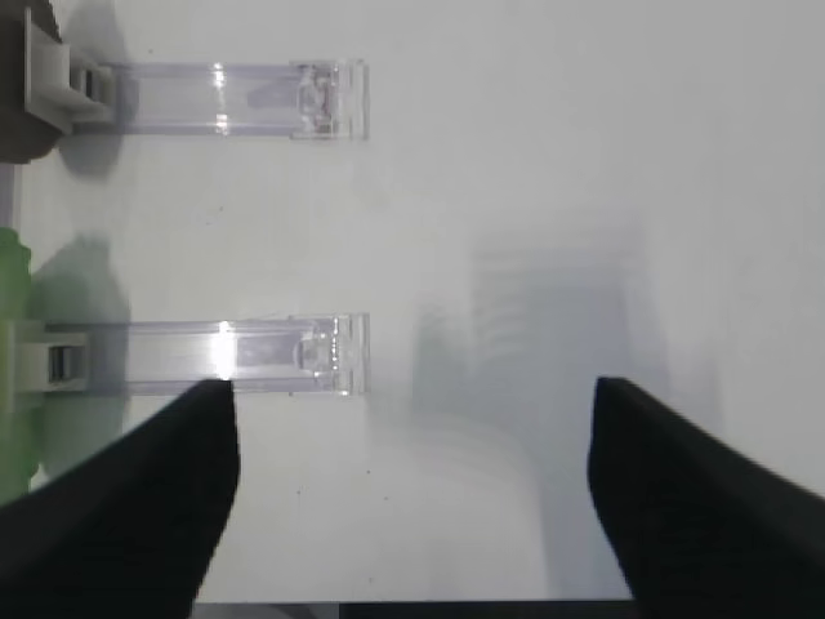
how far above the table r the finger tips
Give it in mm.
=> Approx. 183 millimeters
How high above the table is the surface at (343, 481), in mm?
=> Approx. 0 millimeters
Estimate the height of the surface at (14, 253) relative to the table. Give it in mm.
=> Approx. 38 millimeters
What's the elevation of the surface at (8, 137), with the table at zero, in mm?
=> Approx. 53 millimeters
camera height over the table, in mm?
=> Approx. 306 millimeters
